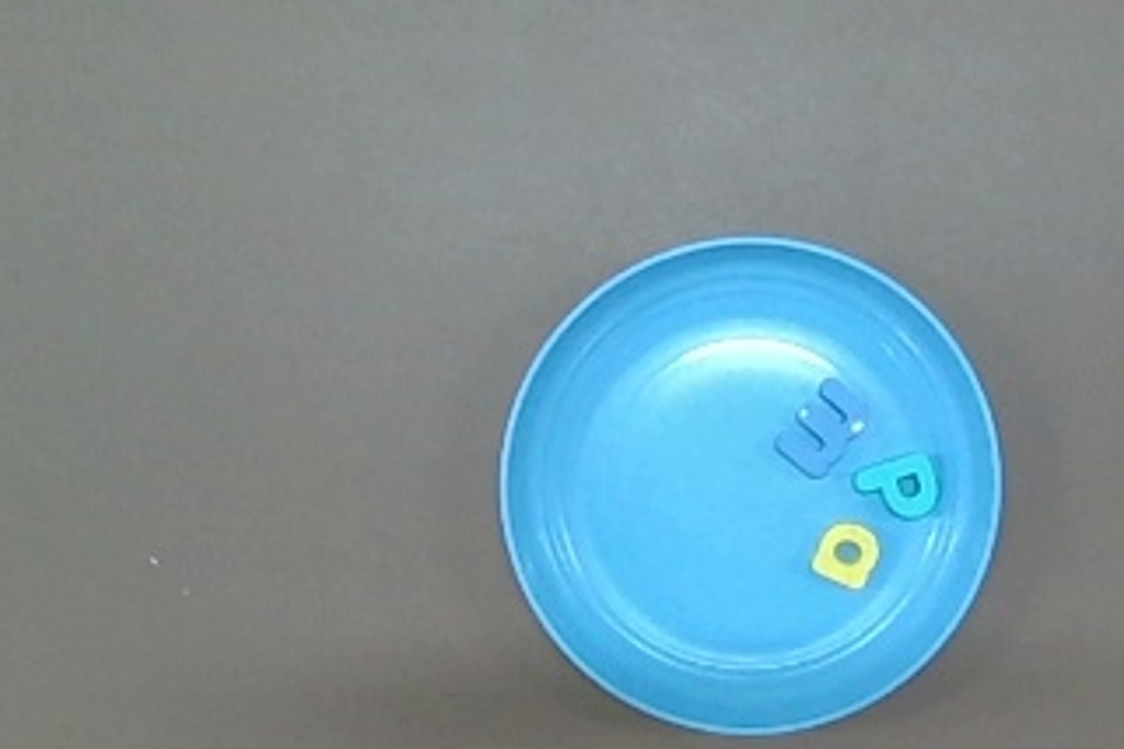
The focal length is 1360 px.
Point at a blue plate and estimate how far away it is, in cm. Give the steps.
Position in the image: (747, 477)
Edges: (575, 662), (926, 310)
Span in the image = sqrt((926 - 575)^2 + (662 - 310)^2) = 497 px
True span: about 19.6 cm
Depth = focal length * true span / span in the image = 1360 * 19.6 / 497 = 53.6 cm
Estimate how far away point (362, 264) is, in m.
0.55
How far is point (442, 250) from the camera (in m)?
0.54
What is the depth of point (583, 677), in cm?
57.2
